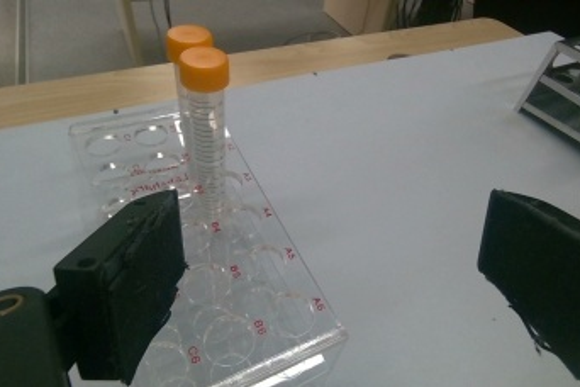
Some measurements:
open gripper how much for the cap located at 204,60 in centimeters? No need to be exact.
2
